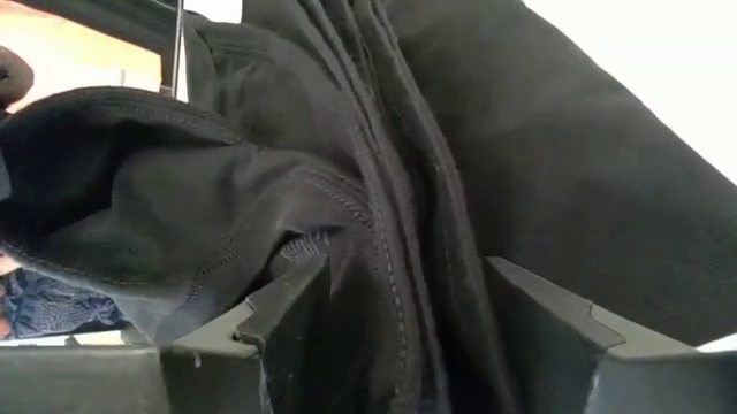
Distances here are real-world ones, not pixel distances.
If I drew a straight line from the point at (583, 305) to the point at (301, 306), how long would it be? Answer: 5.7 cm
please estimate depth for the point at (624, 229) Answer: 11.1 cm
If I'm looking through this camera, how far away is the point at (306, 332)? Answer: 8.3 cm
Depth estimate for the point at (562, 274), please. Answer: 11.6 cm
